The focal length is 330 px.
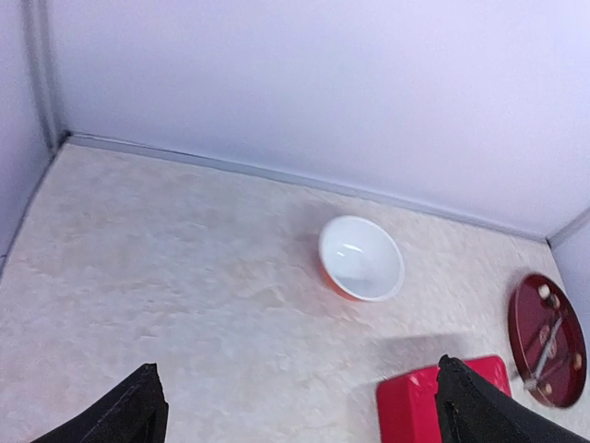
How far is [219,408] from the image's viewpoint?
0.29 m

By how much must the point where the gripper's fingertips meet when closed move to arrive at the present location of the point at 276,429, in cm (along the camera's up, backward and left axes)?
(-16.6, -20.0, 2.2)

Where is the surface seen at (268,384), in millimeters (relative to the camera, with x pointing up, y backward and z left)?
(-174, -321, 29)

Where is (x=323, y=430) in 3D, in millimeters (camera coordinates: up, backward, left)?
(-228, -307, -30)

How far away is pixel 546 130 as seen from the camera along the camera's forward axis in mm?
440

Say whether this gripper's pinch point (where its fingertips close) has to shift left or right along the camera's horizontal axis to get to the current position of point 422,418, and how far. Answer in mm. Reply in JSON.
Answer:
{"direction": "right", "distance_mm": 132}

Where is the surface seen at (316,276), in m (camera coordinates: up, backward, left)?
(-0.070, -0.420, -0.027)

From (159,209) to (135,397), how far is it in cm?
35.5

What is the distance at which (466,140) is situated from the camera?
1.542 feet

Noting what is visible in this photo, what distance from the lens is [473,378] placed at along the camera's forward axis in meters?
0.07

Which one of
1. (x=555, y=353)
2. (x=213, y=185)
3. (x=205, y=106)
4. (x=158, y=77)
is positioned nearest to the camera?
(x=158, y=77)

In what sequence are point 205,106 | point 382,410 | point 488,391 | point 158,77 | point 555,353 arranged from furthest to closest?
1. point 555,353
2. point 205,106
3. point 158,77
4. point 382,410
5. point 488,391

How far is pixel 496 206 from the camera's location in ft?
2.00

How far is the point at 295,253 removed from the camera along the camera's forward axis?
1.407 feet

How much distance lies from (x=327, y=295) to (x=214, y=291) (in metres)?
0.14

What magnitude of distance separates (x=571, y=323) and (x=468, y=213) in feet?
1.25

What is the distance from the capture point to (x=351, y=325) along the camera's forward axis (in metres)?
0.40

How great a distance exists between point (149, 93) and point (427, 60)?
371 millimetres

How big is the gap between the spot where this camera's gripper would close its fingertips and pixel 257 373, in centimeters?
26.0

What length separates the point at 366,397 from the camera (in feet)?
1.13

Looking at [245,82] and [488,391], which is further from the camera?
[245,82]

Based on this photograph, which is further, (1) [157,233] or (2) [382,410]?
(1) [157,233]

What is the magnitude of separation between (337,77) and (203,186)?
0.23 metres

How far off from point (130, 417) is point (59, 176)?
42.7 centimetres

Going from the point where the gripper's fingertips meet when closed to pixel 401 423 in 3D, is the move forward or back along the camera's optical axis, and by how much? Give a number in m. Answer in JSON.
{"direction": "forward", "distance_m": 0.195}

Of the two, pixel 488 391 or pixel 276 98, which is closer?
pixel 488 391

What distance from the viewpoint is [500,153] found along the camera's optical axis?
49.0 centimetres
